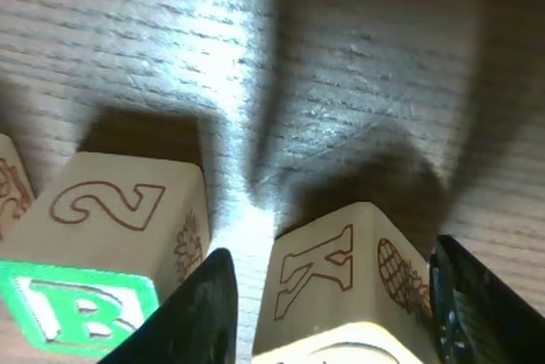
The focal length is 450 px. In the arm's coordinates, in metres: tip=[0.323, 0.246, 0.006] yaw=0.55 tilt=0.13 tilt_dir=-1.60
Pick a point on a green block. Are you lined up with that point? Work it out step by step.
Green block: at (77, 306)
Where the gripper would land: (321, 281)
Gap right in the image ≈ -0.045 m
Gap up in the image ≈ 0.005 m (measured parallel to the ground, though from here the point appears below the landing spot)
Image right, in the arm's axes = (cos(yaw), sin(yaw)) = (cos(0.55), sin(0.55)) = (0.853, 0.523)
Image up, in the arm's axes = (-sin(yaw), cos(yaw)) = (-0.523, 0.853)
Move = gap right × image right + gap up × image up = -0.045 × (0.853, 0.523) + 0.005 × (-0.523, 0.853) = (-0.041, -0.019) m
Target = tip + move = (0.323, 0.246) + (-0.041, -0.019) = (0.282, 0.227) m
Distance to move = √((-0.041)² + (-0.019)²) = 0.045 m
Lined up (within 0.02 m)? 0.045 ≥ 0.02, so no
